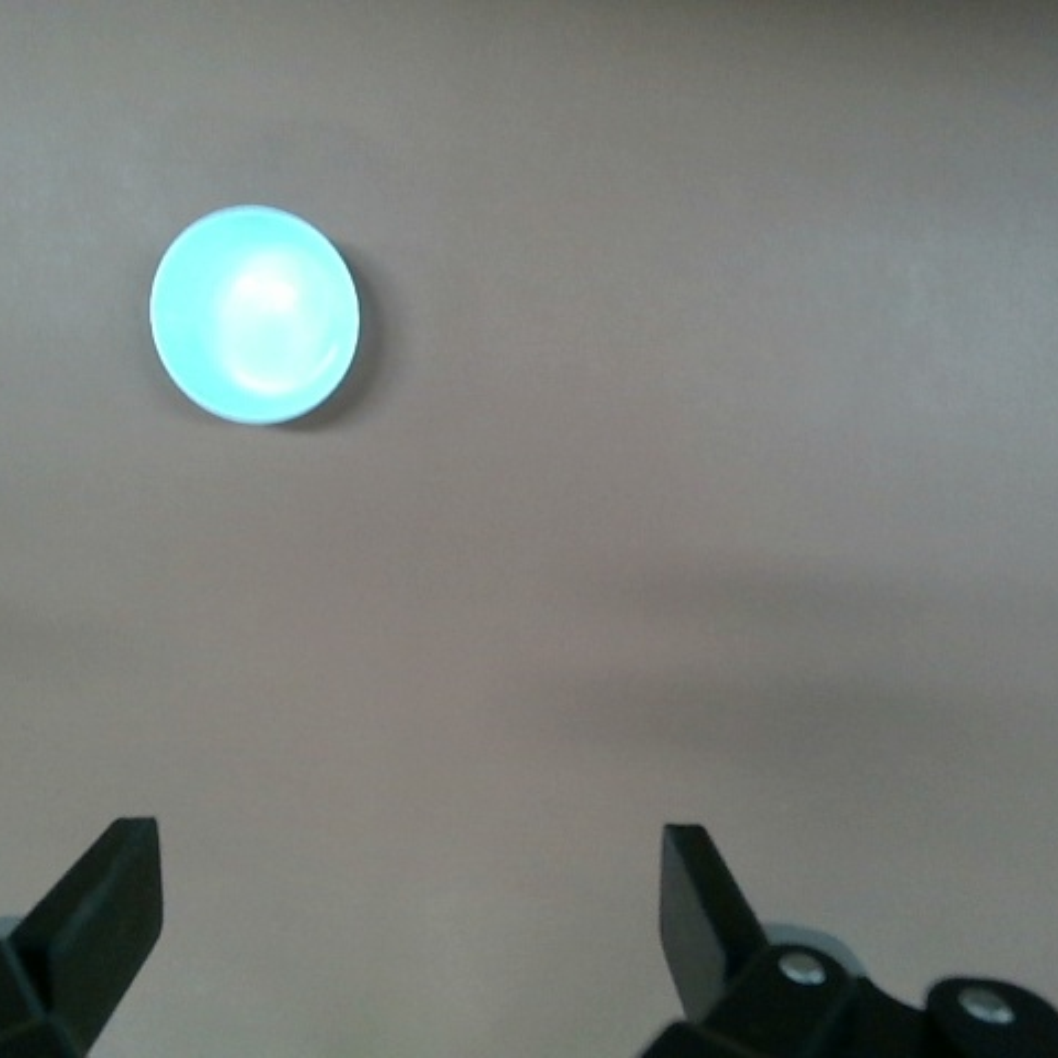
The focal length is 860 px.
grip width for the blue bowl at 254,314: 12 centimeters
